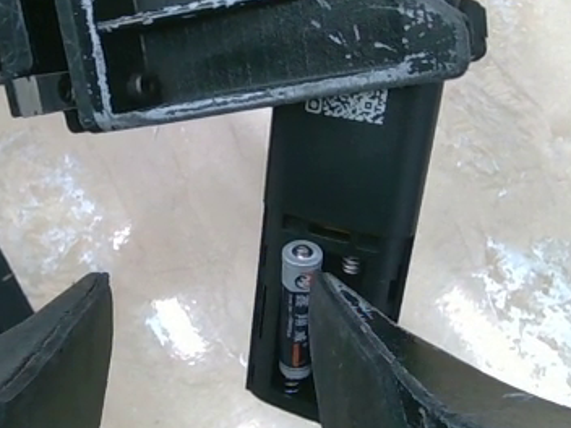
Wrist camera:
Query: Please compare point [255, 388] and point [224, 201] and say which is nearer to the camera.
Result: point [255, 388]
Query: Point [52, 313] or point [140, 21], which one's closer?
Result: point [52, 313]
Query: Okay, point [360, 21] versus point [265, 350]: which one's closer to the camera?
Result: point [360, 21]
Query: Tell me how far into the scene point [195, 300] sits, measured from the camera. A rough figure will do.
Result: ~16 in
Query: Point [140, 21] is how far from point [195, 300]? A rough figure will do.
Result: ~11 in
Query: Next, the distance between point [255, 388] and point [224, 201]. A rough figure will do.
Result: ~10 in
